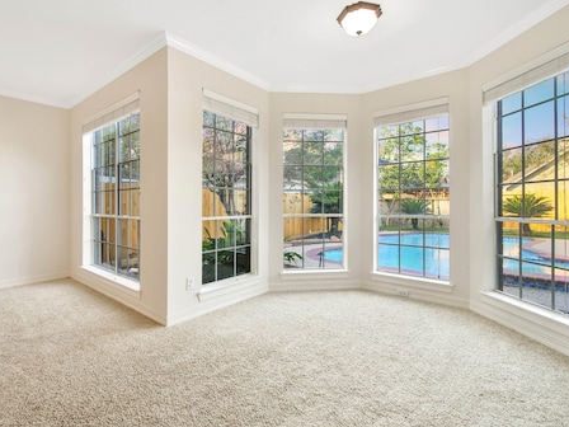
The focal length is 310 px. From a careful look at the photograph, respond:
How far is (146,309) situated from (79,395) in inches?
51.3

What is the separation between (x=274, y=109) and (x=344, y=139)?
99cm

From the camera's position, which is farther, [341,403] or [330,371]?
[330,371]

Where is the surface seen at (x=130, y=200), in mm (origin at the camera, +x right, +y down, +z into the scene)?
(-1879, -172, 3730)

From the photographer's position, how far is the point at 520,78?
2714 millimetres

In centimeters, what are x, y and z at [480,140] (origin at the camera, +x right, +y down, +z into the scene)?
(195, -74, 314)

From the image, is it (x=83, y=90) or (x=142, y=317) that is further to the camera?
(x=83, y=90)

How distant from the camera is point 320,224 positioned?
13.7 ft

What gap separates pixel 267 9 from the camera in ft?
7.92

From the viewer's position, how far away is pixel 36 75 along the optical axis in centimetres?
356

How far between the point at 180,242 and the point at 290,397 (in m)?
1.72

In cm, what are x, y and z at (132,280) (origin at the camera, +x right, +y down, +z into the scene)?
(-177, 76, 362)

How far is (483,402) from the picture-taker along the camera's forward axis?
1856 mm

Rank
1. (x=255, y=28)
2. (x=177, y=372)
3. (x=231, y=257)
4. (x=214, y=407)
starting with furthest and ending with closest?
(x=231, y=257), (x=255, y=28), (x=177, y=372), (x=214, y=407)

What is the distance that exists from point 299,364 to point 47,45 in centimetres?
367

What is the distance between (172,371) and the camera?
6.98 feet

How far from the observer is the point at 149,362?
7.32 ft

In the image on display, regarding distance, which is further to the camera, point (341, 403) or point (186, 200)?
point (186, 200)

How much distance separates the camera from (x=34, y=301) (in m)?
3.49

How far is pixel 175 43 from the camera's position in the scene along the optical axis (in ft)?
9.29

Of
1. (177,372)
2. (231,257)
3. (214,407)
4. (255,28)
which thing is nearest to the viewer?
(214,407)

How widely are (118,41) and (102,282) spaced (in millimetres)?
2764

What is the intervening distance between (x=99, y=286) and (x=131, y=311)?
3.36ft
